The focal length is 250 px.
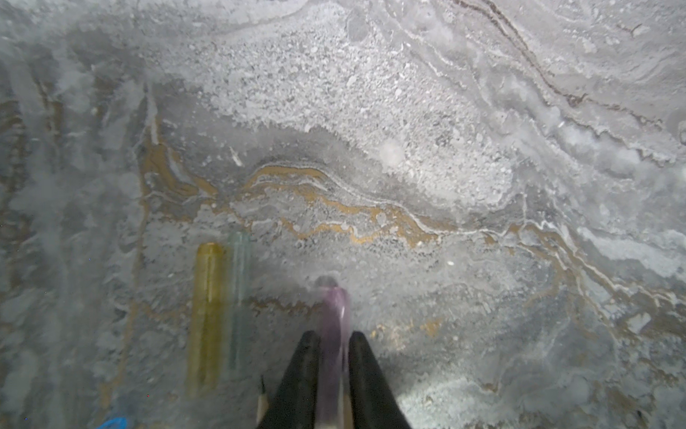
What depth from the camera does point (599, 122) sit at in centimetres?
13.4

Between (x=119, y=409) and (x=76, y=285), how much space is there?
41mm

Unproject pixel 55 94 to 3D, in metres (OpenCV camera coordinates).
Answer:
(-0.098, -0.038, 0.081)

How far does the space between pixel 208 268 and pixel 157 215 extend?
0.03 meters

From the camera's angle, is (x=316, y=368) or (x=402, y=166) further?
(x=402, y=166)

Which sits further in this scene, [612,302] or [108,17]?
[612,302]

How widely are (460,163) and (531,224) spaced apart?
0.04m

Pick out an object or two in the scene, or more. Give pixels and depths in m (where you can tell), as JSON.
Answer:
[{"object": "yellow cover", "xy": [208, 305], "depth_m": 0.089}, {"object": "clear cover", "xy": [238, 290]}, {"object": "blurred purple see-through cover", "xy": [334, 305]}]

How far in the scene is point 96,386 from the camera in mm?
81

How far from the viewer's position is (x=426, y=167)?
11.1cm

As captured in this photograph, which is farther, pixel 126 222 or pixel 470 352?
pixel 470 352

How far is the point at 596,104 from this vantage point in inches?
5.30

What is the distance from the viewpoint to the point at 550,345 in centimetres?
12.0

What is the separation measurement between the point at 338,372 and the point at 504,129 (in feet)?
0.41

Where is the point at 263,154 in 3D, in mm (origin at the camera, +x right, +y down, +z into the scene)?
(-31, -22, 96)

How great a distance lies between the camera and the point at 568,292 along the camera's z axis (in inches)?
4.89

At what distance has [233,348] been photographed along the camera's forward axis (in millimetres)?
90

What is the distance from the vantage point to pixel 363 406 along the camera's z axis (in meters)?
0.06
